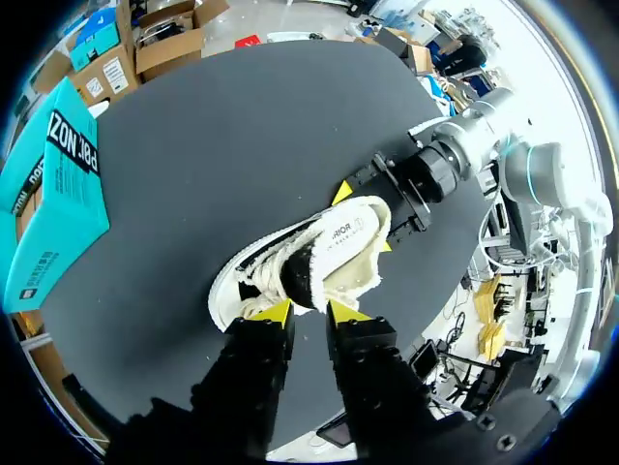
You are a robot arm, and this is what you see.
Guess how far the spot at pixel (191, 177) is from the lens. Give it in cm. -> 23.6 cm
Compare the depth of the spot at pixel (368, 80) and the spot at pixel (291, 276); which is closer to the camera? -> the spot at pixel (291, 276)
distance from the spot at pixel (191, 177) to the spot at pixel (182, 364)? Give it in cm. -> 26.2 cm
